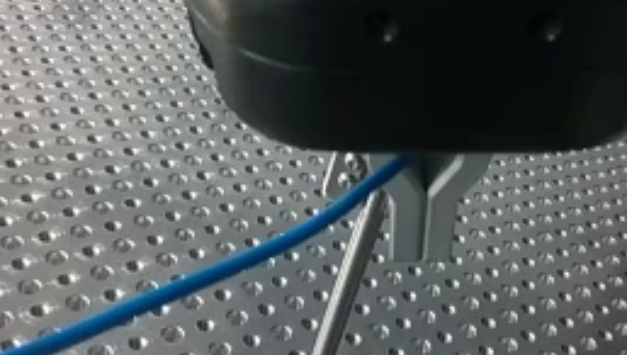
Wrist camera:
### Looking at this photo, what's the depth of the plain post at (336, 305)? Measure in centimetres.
24.0 cm.

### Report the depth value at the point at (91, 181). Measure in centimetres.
36.9 cm.

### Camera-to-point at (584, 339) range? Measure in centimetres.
35.3 cm.

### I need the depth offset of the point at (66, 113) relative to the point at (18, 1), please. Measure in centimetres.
-9.8 cm.

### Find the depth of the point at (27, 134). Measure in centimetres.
38.8 cm.

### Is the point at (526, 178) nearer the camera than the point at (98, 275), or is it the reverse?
The point at (98, 275).

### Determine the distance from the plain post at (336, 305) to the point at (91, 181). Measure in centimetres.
17.8 cm.

